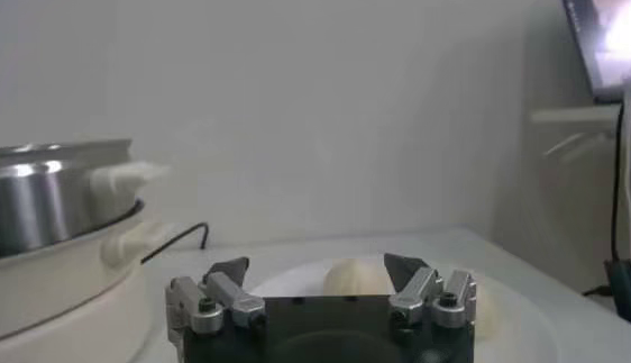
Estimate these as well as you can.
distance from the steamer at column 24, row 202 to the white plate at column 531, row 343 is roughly 17.3 in
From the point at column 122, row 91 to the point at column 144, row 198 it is 7.8 in.
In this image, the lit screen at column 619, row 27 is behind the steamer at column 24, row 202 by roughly 12.8 in.
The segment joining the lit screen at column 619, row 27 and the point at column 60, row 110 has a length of 37.7 in.
